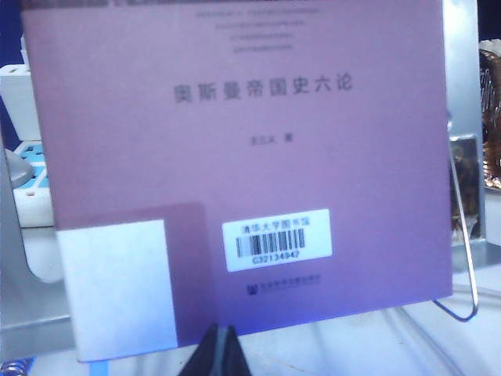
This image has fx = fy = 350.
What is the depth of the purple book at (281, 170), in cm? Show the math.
True size ≈ 14.0 cm
Opposite edges: (50, 181), (448, 163)
Size in the image = sqrt((448 - 50)^2 + (181 - 163)^2) = 398 px
Distance = focal length * true size / size in the image = 350 * 14.0 / 398 = 12.3 cm
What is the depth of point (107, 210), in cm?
11.8
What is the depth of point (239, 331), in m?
0.126
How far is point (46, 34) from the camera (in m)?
0.111
